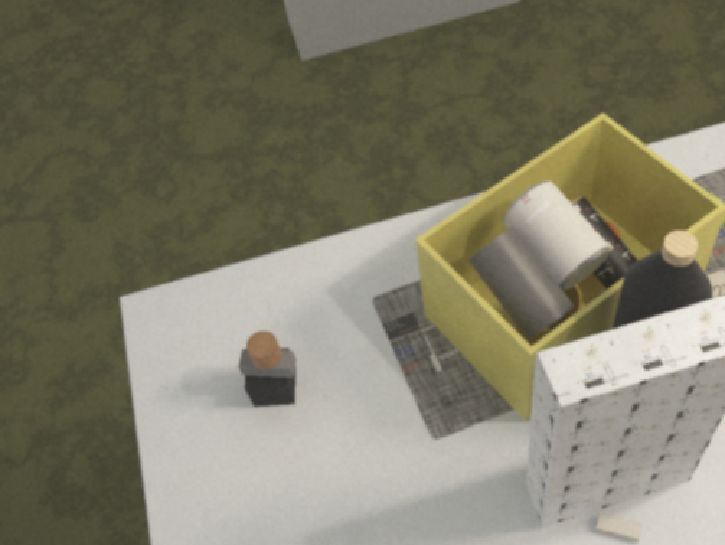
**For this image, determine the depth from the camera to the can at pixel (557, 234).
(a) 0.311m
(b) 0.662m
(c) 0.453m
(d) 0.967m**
(d) 0.967m

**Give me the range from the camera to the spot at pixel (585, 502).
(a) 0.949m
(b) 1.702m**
(a) 0.949m

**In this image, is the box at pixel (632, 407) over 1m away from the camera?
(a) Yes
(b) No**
(b) No

